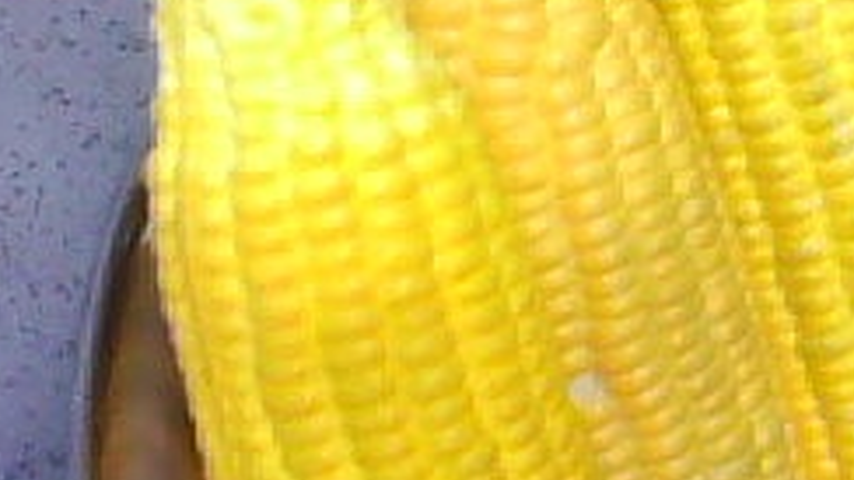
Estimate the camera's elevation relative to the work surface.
335 mm
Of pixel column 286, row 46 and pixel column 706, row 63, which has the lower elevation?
pixel column 706, row 63
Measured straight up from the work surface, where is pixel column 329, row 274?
162 mm
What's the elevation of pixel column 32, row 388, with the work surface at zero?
0 mm
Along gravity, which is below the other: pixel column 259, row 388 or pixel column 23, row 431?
pixel column 23, row 431
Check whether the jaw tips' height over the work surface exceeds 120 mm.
yep
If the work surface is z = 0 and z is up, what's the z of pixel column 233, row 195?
167 mm
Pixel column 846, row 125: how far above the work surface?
134 mm
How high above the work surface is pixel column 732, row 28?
141 mm
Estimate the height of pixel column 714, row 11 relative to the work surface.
142 mm
